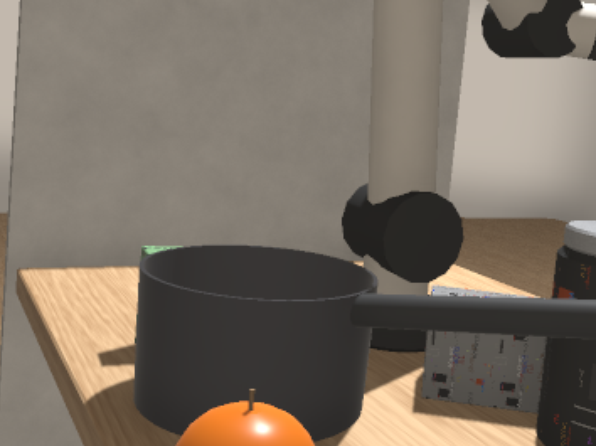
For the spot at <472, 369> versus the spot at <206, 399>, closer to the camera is the spot at <206, 399>.
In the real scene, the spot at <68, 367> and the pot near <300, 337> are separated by 22 cm, point to point.
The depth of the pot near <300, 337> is 50 cm.
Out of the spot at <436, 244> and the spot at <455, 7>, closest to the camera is the spot at <436, 244>.
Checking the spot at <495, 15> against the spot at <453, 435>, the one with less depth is the spot at <453, 435>.
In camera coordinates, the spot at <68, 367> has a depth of 62 cm.
